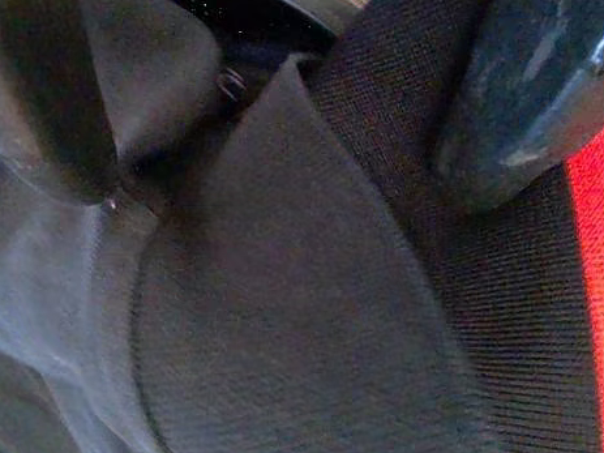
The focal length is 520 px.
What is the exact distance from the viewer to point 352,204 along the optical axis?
0.08 m

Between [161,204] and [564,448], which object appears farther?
[161,204]

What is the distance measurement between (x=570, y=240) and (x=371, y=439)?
4.3 cm

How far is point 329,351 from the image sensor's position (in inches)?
3.00

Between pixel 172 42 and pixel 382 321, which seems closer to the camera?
pixel 382 321

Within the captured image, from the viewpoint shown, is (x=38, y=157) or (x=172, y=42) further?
(x=172, y=42)

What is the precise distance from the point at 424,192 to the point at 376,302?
0.02 meters

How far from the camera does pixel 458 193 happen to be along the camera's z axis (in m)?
0.08

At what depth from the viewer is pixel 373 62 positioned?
0.09 meters

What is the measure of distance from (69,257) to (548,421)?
85 mm

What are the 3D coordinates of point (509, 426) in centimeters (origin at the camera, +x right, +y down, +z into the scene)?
(2.8, 2.7, 7.1)

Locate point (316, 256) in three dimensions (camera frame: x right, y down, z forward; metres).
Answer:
(0.002, 0.005, 0.082)

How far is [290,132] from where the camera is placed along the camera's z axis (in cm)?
8.8

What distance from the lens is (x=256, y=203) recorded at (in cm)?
8.7

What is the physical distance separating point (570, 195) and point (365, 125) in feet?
0.11

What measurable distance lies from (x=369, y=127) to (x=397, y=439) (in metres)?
0.05

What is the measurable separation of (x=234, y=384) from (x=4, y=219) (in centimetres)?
6.6

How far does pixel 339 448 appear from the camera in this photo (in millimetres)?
71

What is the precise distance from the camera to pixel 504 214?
0.08 m

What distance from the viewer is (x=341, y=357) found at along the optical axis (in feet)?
0.25

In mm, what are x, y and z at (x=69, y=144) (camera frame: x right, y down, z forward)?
(-32, -11, 71)
